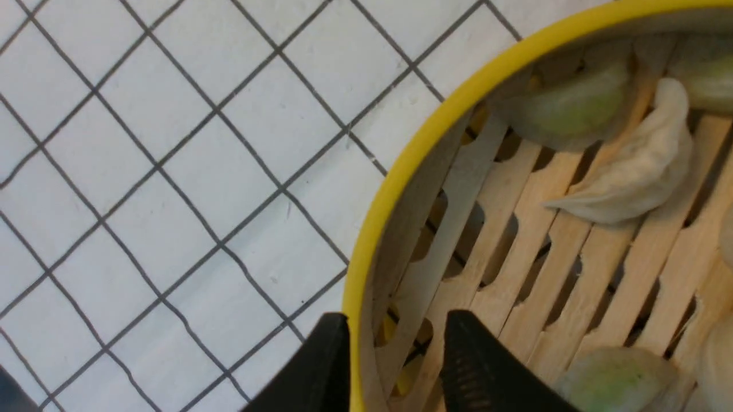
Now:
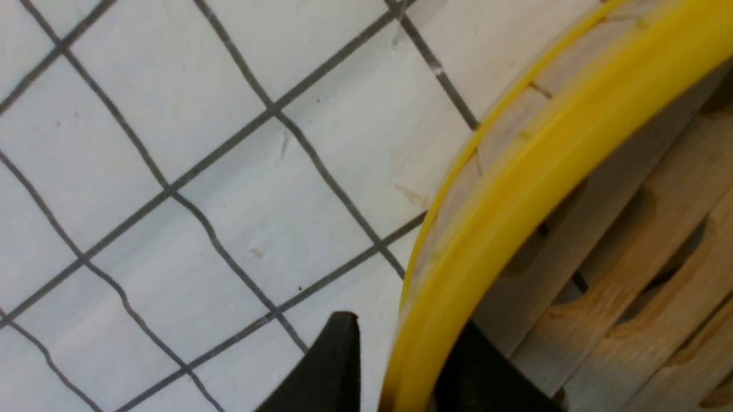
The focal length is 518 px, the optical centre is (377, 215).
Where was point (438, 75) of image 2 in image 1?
[373, 161]
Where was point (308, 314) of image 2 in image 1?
[309, 319]
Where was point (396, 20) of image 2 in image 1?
[346, 135]
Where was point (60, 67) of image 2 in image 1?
[156, 178]
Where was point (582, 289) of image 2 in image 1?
[459, 262]
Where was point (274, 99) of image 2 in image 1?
[281, 183]
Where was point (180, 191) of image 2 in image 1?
[226, 244]
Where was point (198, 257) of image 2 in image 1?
[237, 287]
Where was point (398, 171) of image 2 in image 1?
[357, 218]
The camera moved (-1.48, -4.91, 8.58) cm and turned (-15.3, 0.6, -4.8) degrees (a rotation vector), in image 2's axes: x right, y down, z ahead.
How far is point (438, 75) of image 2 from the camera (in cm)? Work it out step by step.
In image 1: (373, 161)
Lens distortion: small
Without the rotation = (373, 161) rotated by (15.3, -0.6, 4.8) degrees = (378, 13)
Parallax in y = 13 - 75 = -62 px
Pixels from centre = 13 - 215 = -202 px
Depth = (focal length * move down - pixels from centre * move ahead) / parallax = (518 * (-4.91) - (-202) * 8.58) / (-62) = (-2543.38 - (-1733.16)) / (-62) = -810.22 / (-62) = 13.1 cm
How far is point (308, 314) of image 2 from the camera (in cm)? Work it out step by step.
In image 1: (309, 319)
Lens distortion: small
Without the rotation = (309, 319) rotated by (15.3, -0.6, 4.8) degrees = (302, 173)
Parallax in y = 173 - 314 = -141 px
Pixels from centre = 173 - 215 = -42 px
Depth = (focal length * move down - pixels from centre * move ahead) / parallax = (518 * (-4.91) - (-42) * 8.58) / (-141) = (-2543.38 - (-360.36)) / (-141) = -2183.02 / (-141) = 15.5 cm
